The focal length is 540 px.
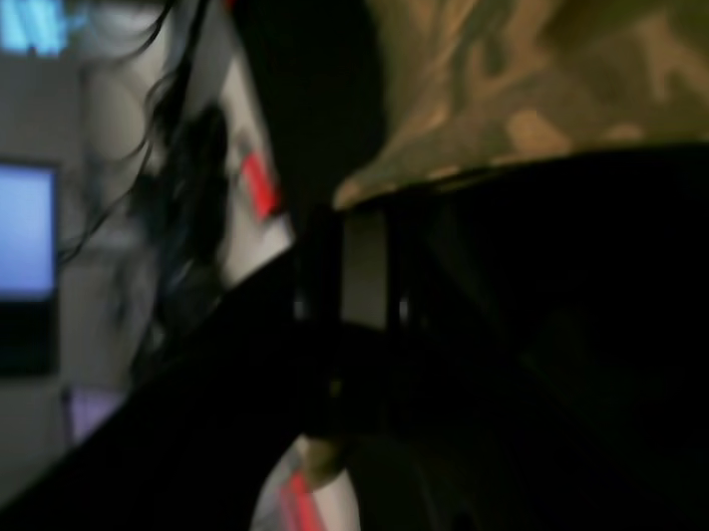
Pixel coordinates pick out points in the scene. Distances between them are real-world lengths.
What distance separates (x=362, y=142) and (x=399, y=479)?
0.737 feet

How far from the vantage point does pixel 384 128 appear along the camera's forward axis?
1.092 ft

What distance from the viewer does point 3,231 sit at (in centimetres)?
86.7

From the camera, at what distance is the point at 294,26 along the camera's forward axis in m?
0.437

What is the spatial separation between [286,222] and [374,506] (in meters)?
0.255

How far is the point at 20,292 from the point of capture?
990 millimetres

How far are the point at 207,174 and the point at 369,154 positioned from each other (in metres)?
0.332

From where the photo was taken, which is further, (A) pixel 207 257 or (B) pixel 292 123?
(A) pixel 207 257

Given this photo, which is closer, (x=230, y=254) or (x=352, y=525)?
(x=352, y=525)

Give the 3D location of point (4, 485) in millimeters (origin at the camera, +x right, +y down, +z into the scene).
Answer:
(-1035, 653, 1573)

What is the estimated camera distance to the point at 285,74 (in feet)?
1.526

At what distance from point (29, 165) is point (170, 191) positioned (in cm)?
27.8

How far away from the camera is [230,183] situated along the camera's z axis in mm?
641

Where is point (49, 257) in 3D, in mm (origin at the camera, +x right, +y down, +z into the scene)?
(-534, -13, 948)

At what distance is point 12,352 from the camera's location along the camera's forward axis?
1.121 metres

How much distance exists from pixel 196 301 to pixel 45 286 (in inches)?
19.87

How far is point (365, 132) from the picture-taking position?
0.354m

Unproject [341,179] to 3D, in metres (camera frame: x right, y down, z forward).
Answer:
(-0.009, -0.061, 0.392)

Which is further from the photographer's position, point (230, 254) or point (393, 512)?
point (230, 254)

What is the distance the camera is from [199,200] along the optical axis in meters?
0.638

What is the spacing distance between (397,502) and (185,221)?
0.428 meters
